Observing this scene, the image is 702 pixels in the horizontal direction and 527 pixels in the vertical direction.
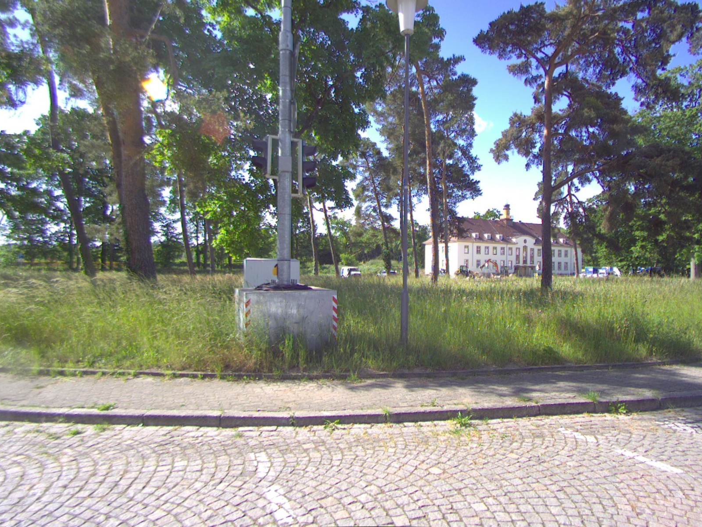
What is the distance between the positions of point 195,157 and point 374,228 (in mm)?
53753

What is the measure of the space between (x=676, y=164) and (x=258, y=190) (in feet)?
51.2

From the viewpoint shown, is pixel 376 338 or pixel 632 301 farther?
pixel 632 301

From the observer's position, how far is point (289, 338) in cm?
650

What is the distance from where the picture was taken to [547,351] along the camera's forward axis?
643 centimetres

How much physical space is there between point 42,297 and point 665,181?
16462 mm

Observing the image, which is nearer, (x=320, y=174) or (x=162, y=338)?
(x=162, y=338)

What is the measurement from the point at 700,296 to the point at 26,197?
2025 cm

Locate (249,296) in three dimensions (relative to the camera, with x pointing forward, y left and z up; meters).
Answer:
(6.41, 1.46, -0.46)

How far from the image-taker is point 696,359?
6849 millimetres

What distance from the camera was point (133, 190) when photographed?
462 inches

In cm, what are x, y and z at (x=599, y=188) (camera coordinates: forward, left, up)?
(1896, -1131, 327)

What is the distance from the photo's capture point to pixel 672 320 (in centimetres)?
782

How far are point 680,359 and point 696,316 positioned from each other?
2012mm

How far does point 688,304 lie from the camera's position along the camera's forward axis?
8727mm

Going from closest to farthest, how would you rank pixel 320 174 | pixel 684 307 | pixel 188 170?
pixel 684 307
pixel 188 170
pixel 320 174

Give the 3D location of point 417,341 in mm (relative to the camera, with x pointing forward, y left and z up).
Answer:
(6733, -1049, -1183)

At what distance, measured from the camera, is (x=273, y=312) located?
6.44 meters

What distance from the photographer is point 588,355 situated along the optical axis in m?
6.69

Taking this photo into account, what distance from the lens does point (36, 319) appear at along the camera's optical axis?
7145 millimetres

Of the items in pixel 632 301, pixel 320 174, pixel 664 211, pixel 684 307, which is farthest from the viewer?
pixel 320 174

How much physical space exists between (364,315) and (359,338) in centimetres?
138

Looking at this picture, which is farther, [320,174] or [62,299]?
[320,174]
